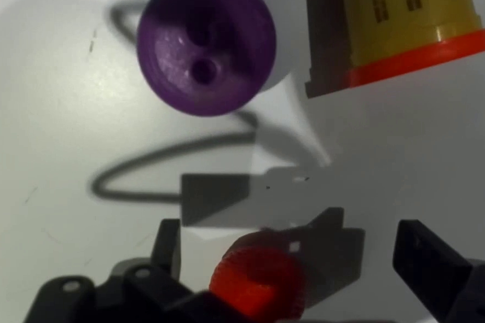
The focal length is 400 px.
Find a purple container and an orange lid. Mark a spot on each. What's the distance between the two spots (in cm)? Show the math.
Purple container: pixel (205, 34), depth ≈ 12.1 cm
Orange lid: pixel (463, 46), depth ≈ 13.3 cm
Offset across the image ≈ 8.6 cm
Depth offset = 13.3 - 12.1 = 1.2 cm
Straight-line distance = sqrt(offset across the image^2 + depth offset^2) = sqrt(8.6^2 + 1.2^2) = 8.7 cm
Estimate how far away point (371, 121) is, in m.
0.189
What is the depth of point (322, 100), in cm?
18.7
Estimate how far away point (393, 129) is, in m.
0.190
